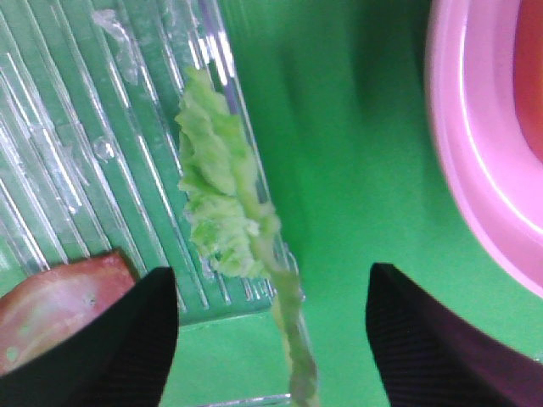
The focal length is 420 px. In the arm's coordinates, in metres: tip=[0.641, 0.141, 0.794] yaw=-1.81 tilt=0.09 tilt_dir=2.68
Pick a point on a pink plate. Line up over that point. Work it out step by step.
Pink plate: pixel (490, 167)
Where the gripper would land: (270, 196)
Gap right in the image ≈ 0.080 m
Gap up in the image ≈ 0.021 m
Image right, in the arm's axes = (cos(yaw), sin(yaw)) = (cos(-1.81), sin(-1.81)) = (-0.237, -0.972)
Image up, in the arm's axes = (-sin(yaw), cos(yaw)) = (0.972, -0.237)
Move = gap right × image right + gap up × image up = 0.080 × (-0.237, -0.972) + 0.021 × (0.972, -0.237) = (0.001, -0.083) m
Target = tip + move = (0.641, 0.141) + (0.001, -0.083) = (0.642, 0.058) m
Length of the move = √(0.001² + (-0.083)²) = 0.083 m
Lined up already (within 0.02 m)? 0.083 ≥ 0.02, so no
